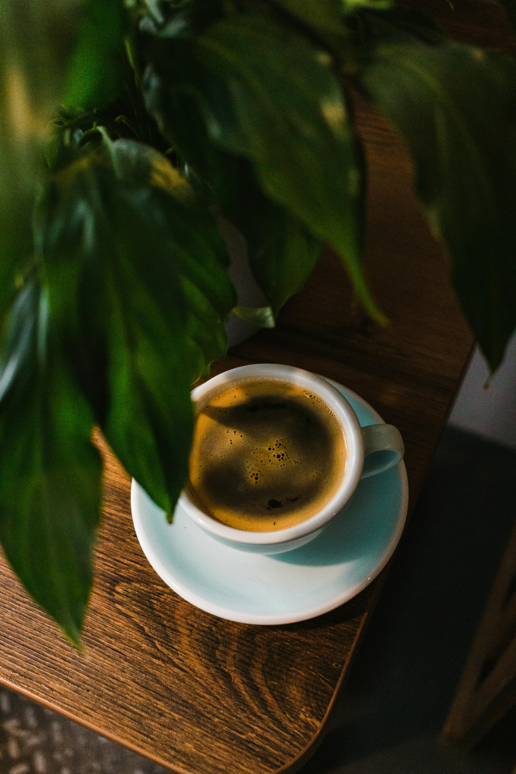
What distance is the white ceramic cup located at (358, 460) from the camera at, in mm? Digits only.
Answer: 422
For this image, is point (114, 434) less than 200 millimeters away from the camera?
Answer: No
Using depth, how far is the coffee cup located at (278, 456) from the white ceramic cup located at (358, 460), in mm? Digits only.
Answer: 51
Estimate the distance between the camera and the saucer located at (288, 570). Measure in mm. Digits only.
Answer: 434
